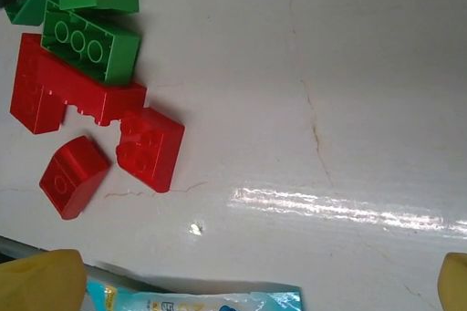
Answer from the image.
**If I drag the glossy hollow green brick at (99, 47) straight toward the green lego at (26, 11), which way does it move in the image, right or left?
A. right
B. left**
B. left

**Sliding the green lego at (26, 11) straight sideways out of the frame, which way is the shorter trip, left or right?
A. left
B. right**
A. left

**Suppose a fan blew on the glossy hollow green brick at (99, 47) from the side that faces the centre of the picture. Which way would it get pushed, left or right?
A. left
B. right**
A. left

